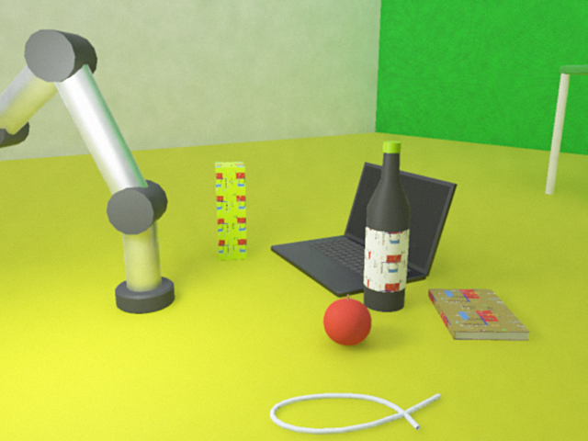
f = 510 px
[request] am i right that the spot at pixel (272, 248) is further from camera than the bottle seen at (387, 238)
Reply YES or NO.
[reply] YES
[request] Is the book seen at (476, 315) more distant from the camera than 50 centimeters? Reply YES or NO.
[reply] YES
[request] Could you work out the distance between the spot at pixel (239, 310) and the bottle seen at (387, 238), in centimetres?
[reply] 29.5 centimeters or so.
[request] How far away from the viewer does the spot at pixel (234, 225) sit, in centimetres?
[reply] Maybe 116.8 centimeters.
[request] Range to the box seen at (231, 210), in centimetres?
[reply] 115.8 centimeters, roughly.
